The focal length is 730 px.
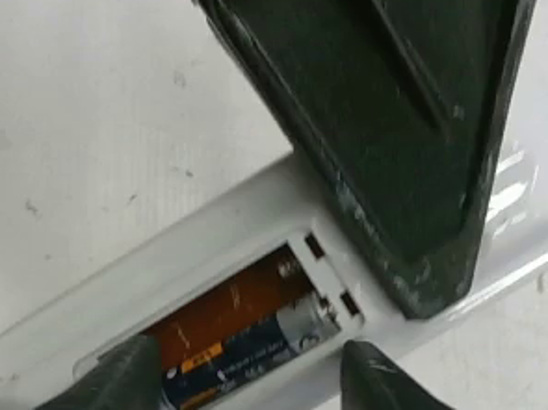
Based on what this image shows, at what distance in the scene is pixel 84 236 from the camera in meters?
0.348

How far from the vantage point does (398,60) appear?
0.128 meters

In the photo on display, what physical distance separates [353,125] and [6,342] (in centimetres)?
8.3

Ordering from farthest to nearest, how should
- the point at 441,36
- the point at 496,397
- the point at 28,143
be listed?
the point at 496,397
the point at 28,143
the point at 441,36

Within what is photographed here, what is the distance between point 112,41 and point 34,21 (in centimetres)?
4.0

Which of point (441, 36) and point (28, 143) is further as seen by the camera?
point (28, 143)

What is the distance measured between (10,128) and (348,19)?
0.873 feet

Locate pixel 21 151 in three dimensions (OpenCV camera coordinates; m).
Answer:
(-0.121, -0.026, 0.352)

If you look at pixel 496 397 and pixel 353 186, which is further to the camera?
pixel 496 397

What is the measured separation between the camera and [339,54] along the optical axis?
0.129 m

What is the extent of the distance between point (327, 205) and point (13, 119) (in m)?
0.257

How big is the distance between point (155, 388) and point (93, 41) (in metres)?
0.277

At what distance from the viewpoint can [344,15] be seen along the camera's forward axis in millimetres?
128

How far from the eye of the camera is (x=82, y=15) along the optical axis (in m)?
0.386

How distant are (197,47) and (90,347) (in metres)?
0.281

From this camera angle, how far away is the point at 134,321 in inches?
5.67

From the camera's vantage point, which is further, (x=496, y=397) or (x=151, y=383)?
(x=496, y=397)

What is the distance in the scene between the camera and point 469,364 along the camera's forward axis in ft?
1.269

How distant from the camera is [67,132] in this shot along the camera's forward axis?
363 mm

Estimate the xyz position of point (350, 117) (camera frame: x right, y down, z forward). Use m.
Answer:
(0.013, -0.015, 0.131)

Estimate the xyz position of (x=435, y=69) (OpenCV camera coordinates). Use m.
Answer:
(0.028, -0.024, 0.131)

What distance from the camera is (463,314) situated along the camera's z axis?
0.482 ft

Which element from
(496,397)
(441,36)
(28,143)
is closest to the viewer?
(441,36)
